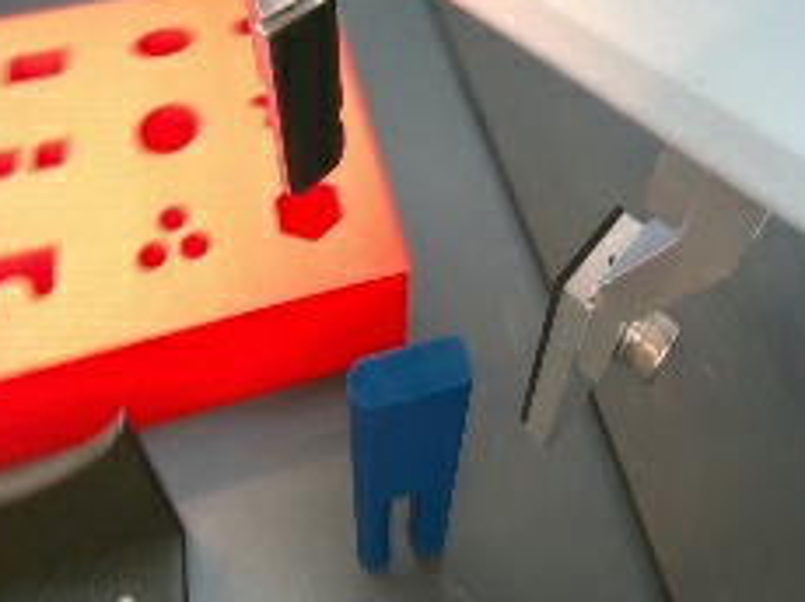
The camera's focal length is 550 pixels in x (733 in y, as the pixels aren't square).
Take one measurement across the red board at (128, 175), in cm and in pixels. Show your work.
Physical size ~ 23.4 cm
Edge pixels: (81, 7), (195, 411)
Apparent size = sqrt((195 - 81)**2 + (411 - 7)**2) = 420 px
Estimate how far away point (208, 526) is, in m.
0.25
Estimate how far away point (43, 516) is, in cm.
20.8
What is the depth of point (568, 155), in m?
0.32
